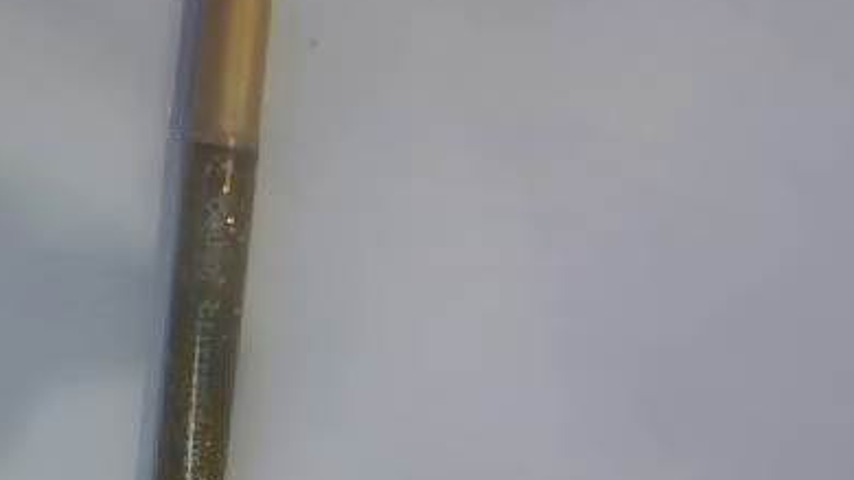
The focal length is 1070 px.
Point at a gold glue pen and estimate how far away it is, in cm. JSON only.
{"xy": [235, 1], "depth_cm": 19.8}
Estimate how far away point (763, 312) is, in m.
0.230
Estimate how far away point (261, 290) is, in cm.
21.9
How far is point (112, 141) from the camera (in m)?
0.211
